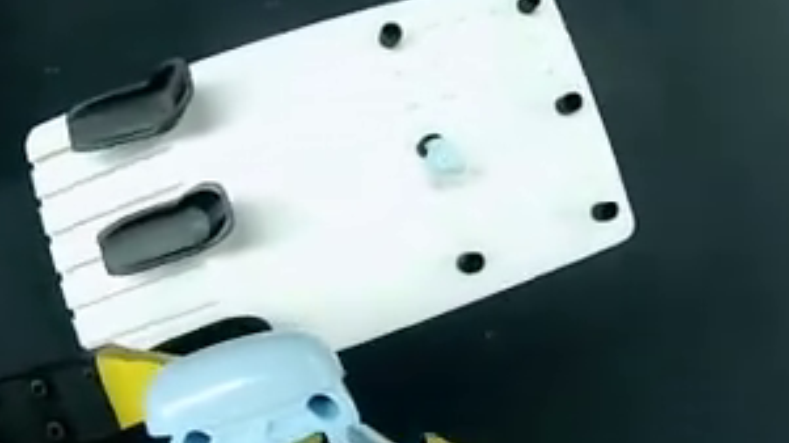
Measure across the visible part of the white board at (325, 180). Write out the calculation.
True span ~ 16.0 cm
Opposite edges: (280, 34), (373, 337)
Span in the image = sqrt((373 - 280)**2 + (337 - 34)**2) = 317 px
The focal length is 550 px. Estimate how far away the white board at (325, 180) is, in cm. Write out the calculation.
Depth = focal length * true span / span in the image = 550 * 16.0 / 317 = 27.8 cm
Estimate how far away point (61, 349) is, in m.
0.255
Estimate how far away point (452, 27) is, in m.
0.275
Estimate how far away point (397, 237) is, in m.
0.270
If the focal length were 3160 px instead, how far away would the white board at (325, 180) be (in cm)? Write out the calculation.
Depth = focal length * true span / span in the image = 3160 * 16.0 / 317 = 159.5 cm
